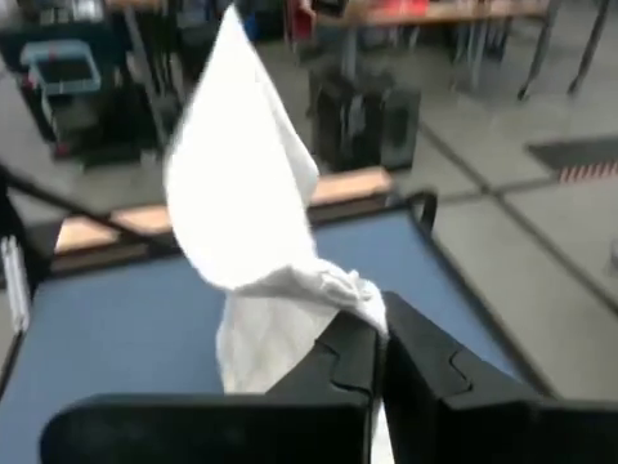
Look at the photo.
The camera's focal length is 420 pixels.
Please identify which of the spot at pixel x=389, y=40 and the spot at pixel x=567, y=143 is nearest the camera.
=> the spot at pixel x=567, y=143
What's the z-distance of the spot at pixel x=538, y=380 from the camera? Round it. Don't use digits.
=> fifty-eight centimetres
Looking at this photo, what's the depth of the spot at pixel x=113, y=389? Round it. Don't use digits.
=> sixty-two centimetres
